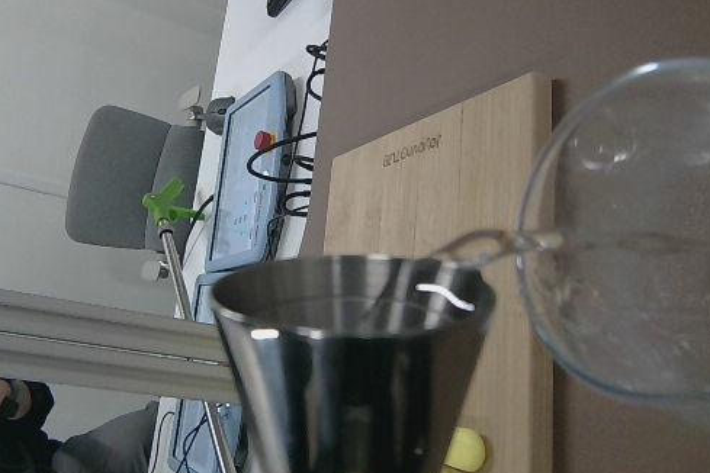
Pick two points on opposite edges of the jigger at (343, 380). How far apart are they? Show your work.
Real size ≈ 6.0 cm
Edge pixels: (235, 380), (469, 380)
Size in the image = 469 - 235 = 234 px
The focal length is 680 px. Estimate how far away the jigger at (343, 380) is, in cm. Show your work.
Depth = focal length × real size / size in the image = 680 × 6.0 / 234 = 17.4 cm
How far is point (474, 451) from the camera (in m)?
0.37
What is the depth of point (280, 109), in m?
0.98
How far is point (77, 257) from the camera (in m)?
2.40
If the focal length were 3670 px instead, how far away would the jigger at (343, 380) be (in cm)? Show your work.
Depth = focal length × real size / size in the image = 3670 × 6.0 / 234 = 94.1 cm
